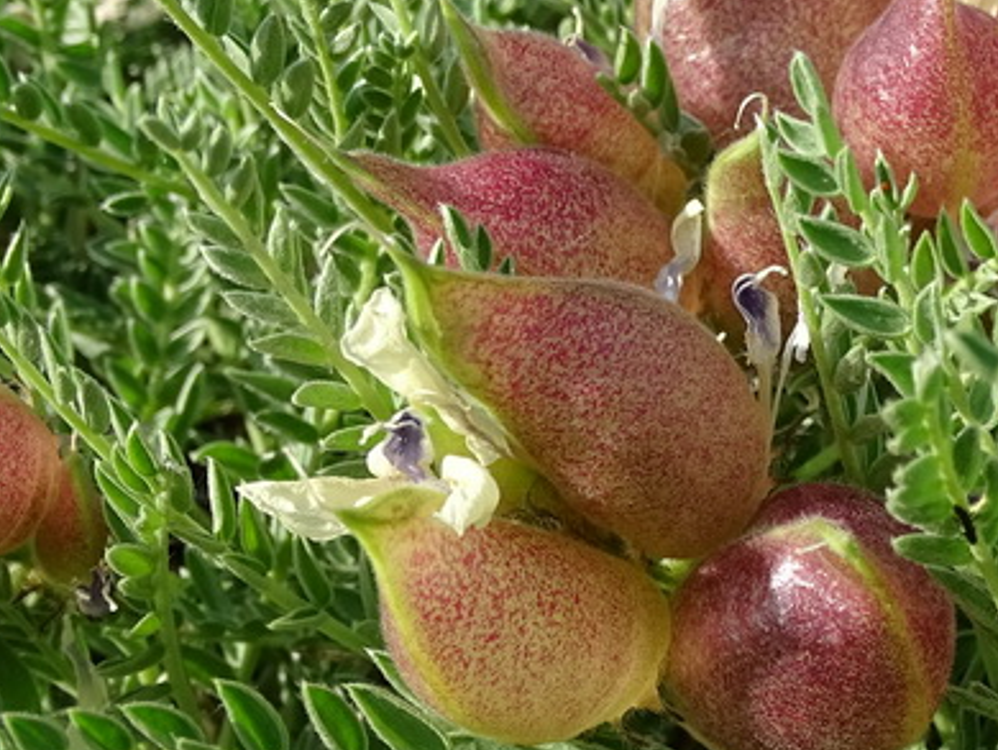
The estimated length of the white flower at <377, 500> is 0.016 m.
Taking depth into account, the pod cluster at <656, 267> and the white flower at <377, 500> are 0.031 m apart.
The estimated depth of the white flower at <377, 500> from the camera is 0.152 m.
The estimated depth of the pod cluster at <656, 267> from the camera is 0.176 m.
